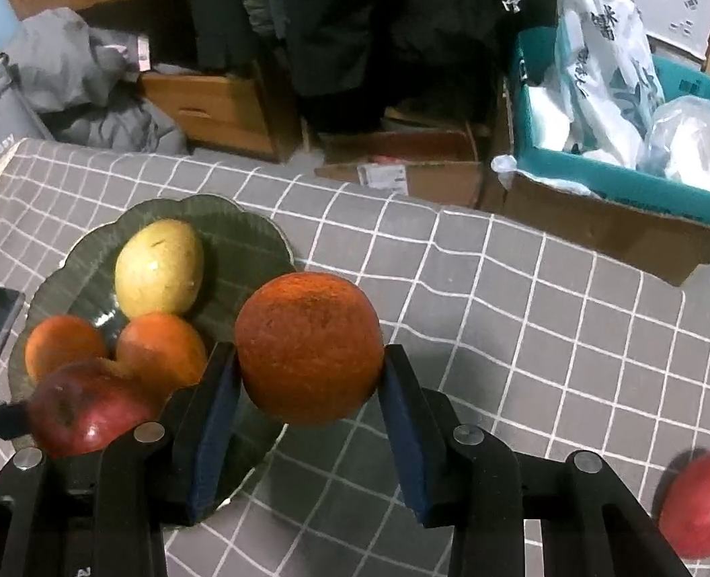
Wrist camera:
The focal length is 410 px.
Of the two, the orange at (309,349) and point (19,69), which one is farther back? It would be point (19,69).
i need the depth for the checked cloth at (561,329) The checked cloth at (561,329) sits about 251 mm away.
